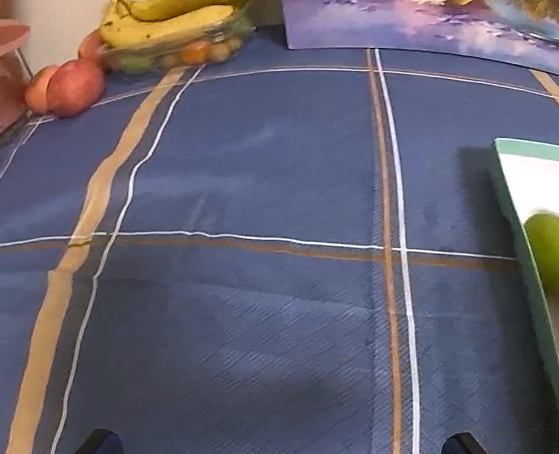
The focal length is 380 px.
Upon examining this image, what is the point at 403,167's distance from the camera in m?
0.27

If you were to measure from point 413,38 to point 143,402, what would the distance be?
1.462 feet

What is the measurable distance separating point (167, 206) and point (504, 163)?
252 mm

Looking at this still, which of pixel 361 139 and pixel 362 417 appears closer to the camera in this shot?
pixel 362 417

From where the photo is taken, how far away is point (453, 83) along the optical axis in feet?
1.12

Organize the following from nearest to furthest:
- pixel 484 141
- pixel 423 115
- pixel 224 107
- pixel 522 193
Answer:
pixel 522 193
pixel 484 141
pixel 423 115
pixel 224 107

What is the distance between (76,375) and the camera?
0.20 m

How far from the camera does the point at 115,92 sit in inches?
17.27

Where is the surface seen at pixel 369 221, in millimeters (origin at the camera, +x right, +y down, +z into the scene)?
(57, -5, 241)

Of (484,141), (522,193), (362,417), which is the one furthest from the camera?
(484,141)

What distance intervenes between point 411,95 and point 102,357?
33.0cm

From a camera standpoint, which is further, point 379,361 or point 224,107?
point 224,107

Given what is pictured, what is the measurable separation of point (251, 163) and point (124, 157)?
0.414 ft

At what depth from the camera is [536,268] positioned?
171mm

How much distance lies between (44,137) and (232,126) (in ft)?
0.88

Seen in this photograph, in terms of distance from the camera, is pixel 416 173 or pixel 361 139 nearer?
pixel 416 173

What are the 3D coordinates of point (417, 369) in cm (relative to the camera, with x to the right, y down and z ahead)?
(7.1, 7.0, 17.5)

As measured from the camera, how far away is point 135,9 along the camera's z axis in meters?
0.42

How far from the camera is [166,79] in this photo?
16.89 inches

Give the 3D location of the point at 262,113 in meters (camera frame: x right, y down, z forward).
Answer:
(-0.015, -0.103, 0.333)

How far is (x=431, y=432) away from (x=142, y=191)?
0.857 ft

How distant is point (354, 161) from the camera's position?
0.28 metres

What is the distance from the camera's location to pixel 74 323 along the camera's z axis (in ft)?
0.73
